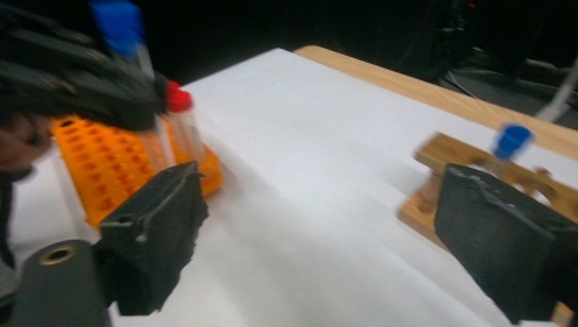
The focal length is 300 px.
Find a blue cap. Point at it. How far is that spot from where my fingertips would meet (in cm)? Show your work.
Where the fingertips would meet: pixel (311, 185), depth ~ 11.2 cm
Blue cap: pixel (517, 135), depth ~ 17.7 cm
Ahead = object depth - fingertip depth = 17.7 - 11.2 = 6.5 cm
Right of the fingertips ~ 13.0 cm
Down from the fingertips ~ -2.5 cm
Total distance = sqrt(ahead**2 + right**2 + down**2) = sqrt(6.5**2 + 13.0**2 + (-2.5)**2) = 14.7 cm
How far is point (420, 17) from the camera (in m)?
1.337
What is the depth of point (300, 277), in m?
0.248
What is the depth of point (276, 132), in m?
0.403
